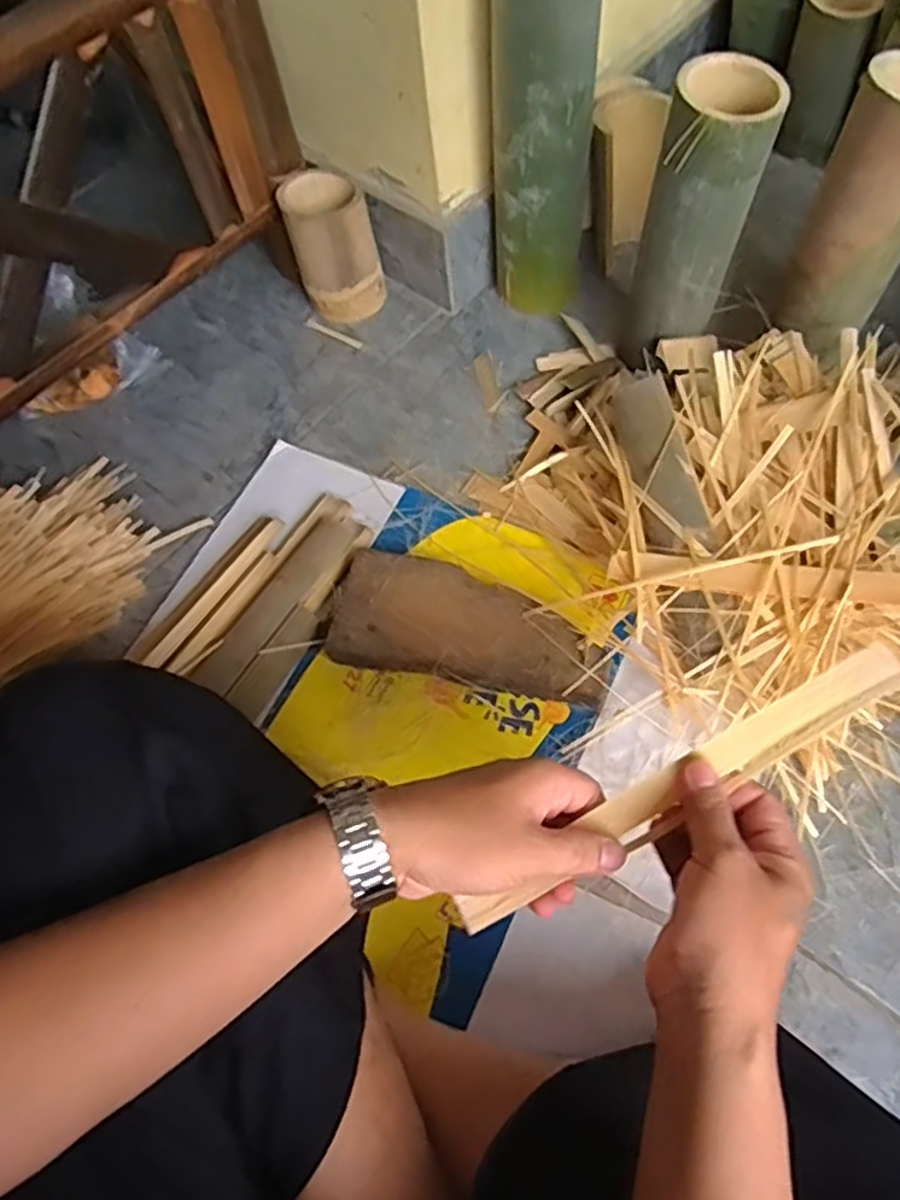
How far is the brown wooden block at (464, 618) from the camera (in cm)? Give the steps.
Edges: (329, 602), (597, 650)
Actual size ≈ 23.5 cm
Size in pixels = √((597 - 329)² + (650 - 602)²) = 272 px
Focal length ≈ 760 px
Depth = focal length · actual size / size in pixels = 760 · 23.5 / 272 = 65.7 cm
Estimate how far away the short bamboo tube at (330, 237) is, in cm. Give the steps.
Edges: (308, 168), (357, 324)
Actual size ≈ 17.4 cm
Size in pixels = √((357 - 308)² + (324 - 168)²) = 164 px
Depth = focal length · actual size / size in pixels = 760 · 17.4 / 164 = 80.6 cm
